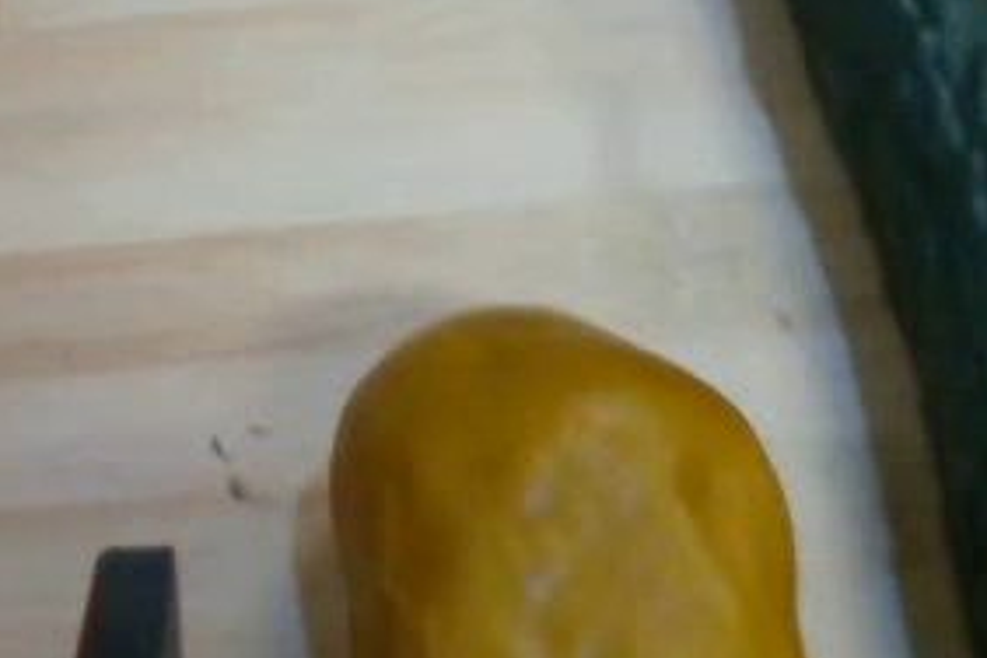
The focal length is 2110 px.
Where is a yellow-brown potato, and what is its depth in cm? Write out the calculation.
Location: (582, 603)
Opposite edges: (349, 655), (795, 590)
Size in pixels = sqrt((795 - 349)^2 + (655 - 590)^2) = 451 px
True size: about 6.1 cm
Distance = focal length * true size / size in pixels = 2110 * 6.1 / 451 = 28.5 cm
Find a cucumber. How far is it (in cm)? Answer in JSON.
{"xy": [964, 222], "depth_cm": 32.2}
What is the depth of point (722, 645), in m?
0.273
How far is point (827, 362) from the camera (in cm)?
34.7
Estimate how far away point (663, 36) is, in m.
0.379
